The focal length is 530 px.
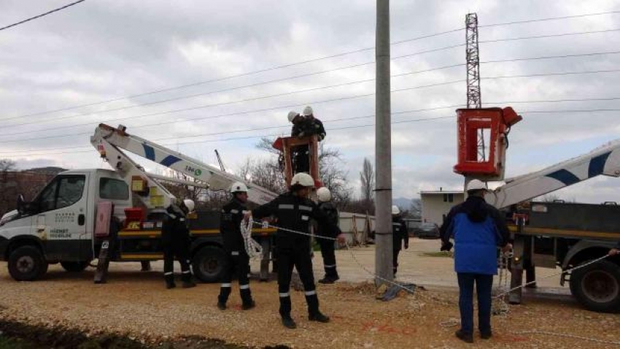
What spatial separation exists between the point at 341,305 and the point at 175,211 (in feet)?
13.5

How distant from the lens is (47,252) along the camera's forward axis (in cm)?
1174

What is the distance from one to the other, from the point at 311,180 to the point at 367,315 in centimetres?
205

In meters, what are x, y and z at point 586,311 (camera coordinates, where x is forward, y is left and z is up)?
(8.44, -4.37, -2.16)

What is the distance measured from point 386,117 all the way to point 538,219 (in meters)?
3.08

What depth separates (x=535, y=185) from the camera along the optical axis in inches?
343

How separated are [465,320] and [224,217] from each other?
13.6 ft

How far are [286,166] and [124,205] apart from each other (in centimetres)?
436

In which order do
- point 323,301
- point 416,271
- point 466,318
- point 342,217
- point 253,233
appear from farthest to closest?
point 342,217 → point 416,271 → point 253,233 → point 323,301 → point 466,318

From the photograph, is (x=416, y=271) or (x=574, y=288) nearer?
(x=574, y=288)

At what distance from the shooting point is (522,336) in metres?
6.56

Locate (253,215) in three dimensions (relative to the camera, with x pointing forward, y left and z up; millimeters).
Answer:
(7742, 820, -598)

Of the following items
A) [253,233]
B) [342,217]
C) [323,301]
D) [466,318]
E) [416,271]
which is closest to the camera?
[466,318]

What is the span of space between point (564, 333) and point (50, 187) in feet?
34.4

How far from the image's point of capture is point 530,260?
917 centimetres

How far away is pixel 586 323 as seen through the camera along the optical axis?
7375 mm

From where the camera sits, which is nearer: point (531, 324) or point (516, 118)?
point (531, 324)

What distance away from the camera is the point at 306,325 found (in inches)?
278

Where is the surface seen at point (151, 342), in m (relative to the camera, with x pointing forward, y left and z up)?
(6.66, 1.98, -2.10)

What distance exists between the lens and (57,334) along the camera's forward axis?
730cm

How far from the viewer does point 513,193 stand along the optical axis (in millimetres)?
8852

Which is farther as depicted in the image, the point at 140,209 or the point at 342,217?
the point at 342,217

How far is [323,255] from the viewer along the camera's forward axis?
34.8 ft
